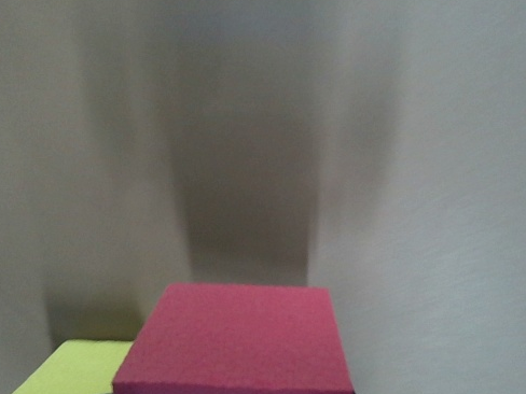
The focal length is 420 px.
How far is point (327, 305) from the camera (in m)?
0.142
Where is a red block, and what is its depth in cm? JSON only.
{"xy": [233, 387], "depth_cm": 10.2}
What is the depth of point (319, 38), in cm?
18.1
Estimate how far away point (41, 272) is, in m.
0.251
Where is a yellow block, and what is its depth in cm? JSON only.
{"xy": [78, 373], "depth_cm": 22.1}
